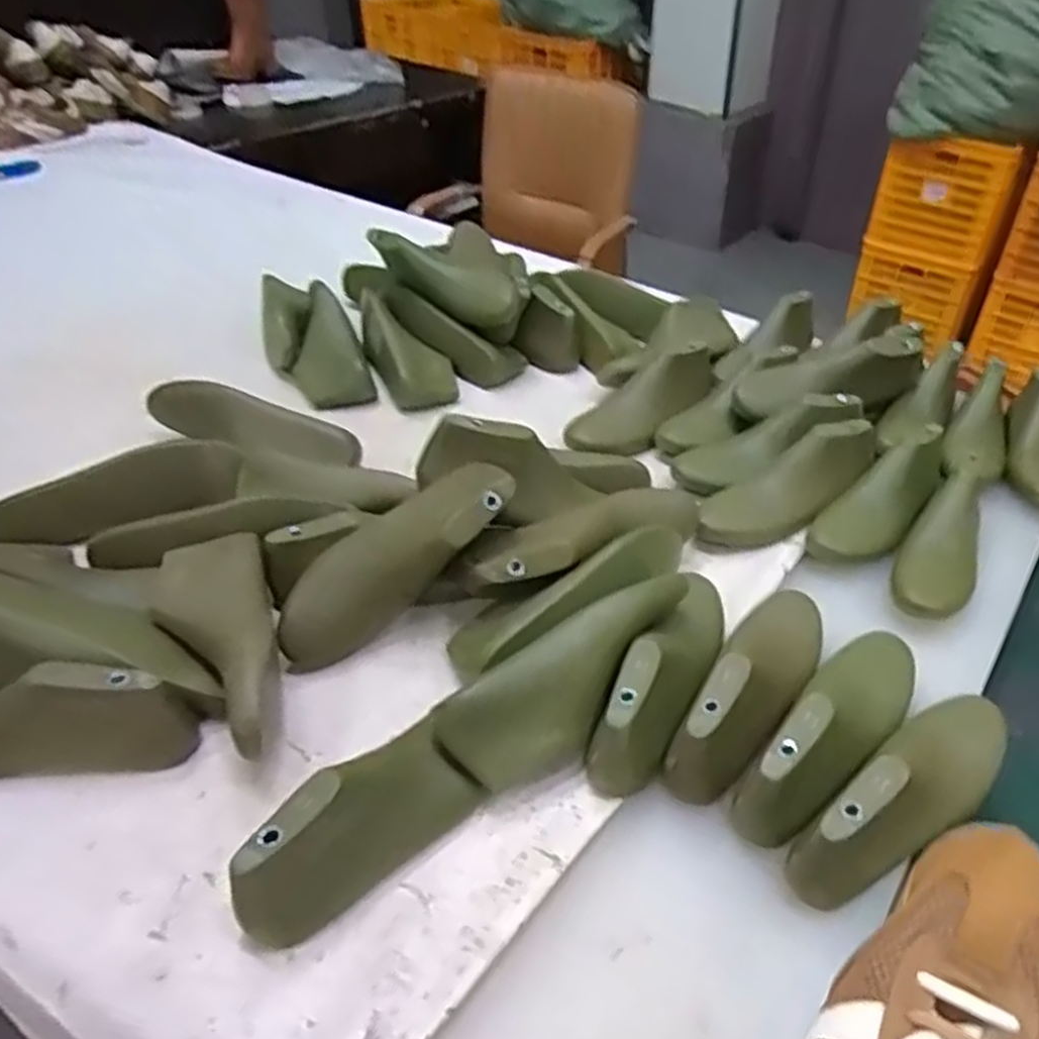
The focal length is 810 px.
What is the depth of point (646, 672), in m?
0.735
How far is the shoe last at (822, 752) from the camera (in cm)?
72.7
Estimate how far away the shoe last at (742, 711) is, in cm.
75.8
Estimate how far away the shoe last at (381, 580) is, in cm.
80.9
